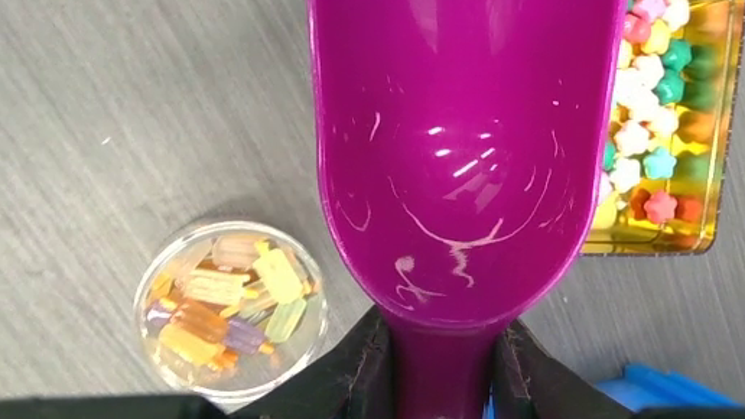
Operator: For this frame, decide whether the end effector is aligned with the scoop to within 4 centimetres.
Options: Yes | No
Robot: No
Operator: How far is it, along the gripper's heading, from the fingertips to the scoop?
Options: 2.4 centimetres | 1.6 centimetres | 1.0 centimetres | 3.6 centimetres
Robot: 3.6 centimetres
